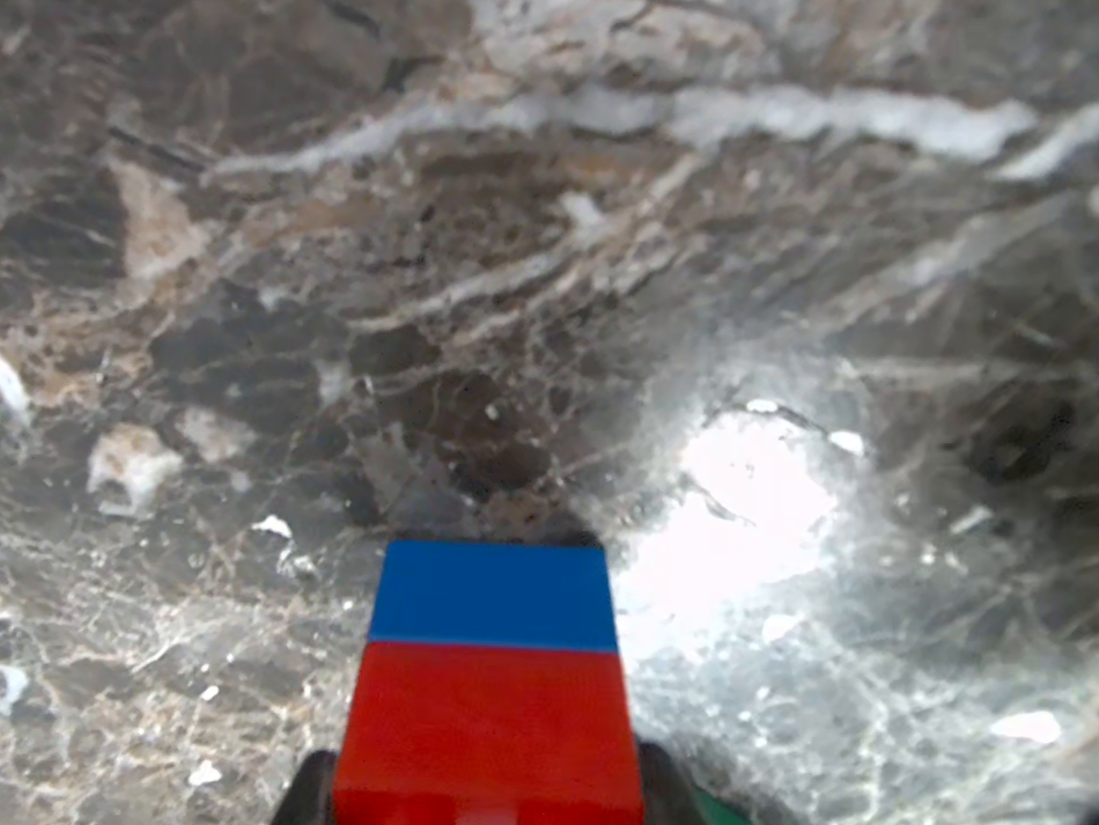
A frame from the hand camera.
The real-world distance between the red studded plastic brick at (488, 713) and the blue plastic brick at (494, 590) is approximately 0.7 in.
